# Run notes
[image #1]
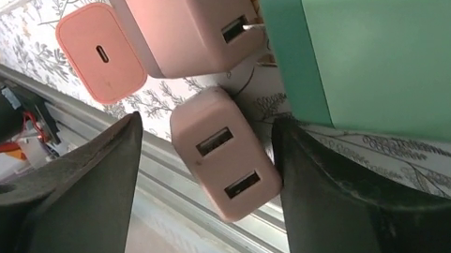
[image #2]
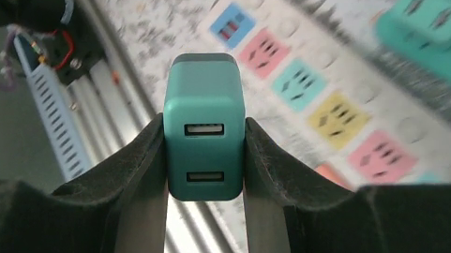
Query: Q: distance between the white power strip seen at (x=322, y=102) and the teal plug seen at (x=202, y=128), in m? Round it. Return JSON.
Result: {"answer_m": 0.20}
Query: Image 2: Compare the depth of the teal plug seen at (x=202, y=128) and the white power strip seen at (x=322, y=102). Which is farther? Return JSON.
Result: {"answer": "white power strip"}
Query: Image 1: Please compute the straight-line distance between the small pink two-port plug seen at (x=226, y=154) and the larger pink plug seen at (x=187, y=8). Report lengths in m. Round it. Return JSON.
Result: {"answer_m": 0.05}
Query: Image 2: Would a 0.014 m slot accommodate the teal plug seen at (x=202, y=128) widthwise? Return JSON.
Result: {"answer": false}
